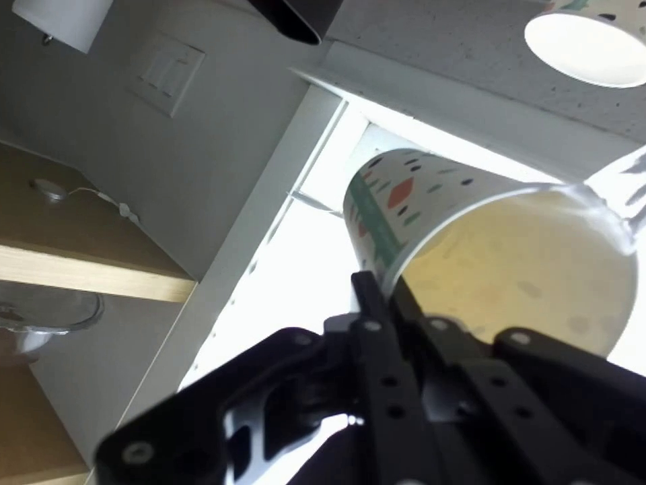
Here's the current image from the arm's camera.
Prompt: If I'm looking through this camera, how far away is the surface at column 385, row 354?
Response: ~10.6 cm

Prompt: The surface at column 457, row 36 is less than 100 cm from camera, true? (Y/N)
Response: Y

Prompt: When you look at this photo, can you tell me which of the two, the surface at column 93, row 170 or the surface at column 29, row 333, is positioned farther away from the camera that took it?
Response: The surface at column 93, row 170

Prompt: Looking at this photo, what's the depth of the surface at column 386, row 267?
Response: ~15.4 cm

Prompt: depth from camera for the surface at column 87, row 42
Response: ~78.3 cm

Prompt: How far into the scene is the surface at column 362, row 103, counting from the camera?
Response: ~59.0 cm

